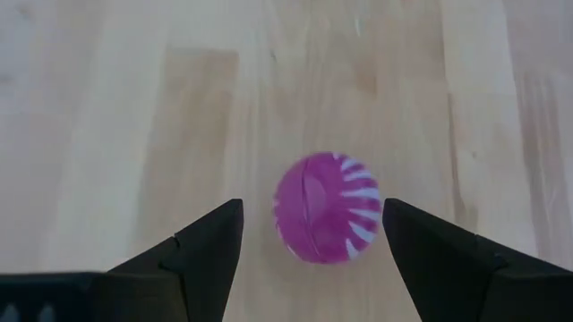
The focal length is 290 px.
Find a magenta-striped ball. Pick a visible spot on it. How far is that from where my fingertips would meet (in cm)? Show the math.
Where the fingertips would meet: pixel (315, 214), depth: about 11.0 cm
Magenta-striped ball: pixel (327, 207), depth: about 13.0 cm
Ahead = object depth - fingertip depth = 13.0 - 11.0 = 2.0 cm
Right of the fingertips: about 0.7 cm
Down from the fingertips: about 0.1 cm
Straight-line distance = sqrt(ahead^2 + right^2 + down^2) = sqrt(2.0^2 + 0.7^2 + 0.1^2) = 2.1 cm
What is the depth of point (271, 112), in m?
0.185
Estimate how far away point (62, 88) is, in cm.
18.5
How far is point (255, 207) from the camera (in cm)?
17.0
